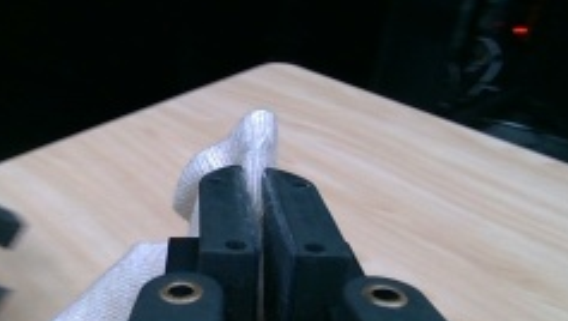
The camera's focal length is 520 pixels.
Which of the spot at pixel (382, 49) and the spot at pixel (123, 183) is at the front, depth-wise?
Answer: The spot at pixel (123, 183) is closer to the camera.
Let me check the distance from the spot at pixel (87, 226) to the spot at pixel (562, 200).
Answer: Estimated: 37.6 centimetres.
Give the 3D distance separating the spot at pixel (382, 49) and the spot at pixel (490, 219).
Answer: About 115.9 centimetres.
